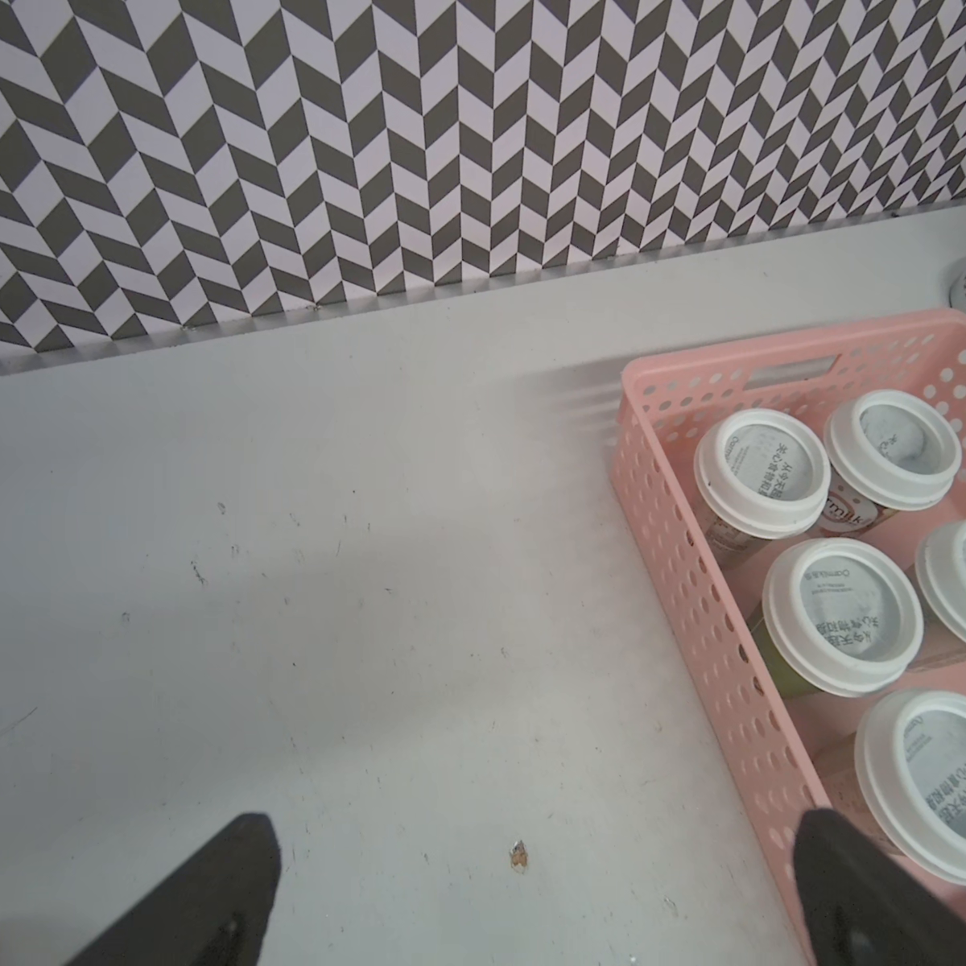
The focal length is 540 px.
Which side of the yogurt cup near <894, 451> is its near side to the gripper, right or left, as the camera sees it?
left
Would you agree or disagree that, from the camera's view, the yogurt cup near <894, 451> is not on the gripper's left?
agree
If only the white-lidded cup near <932, 779> can be moved, which way, right or left, should it go in the camera image to line up with the gripper?
left
Suppose the image is mirrored so that its top and bottom trade places. Is the white-lidded cup near <932, 779> then on the right or left side?
right
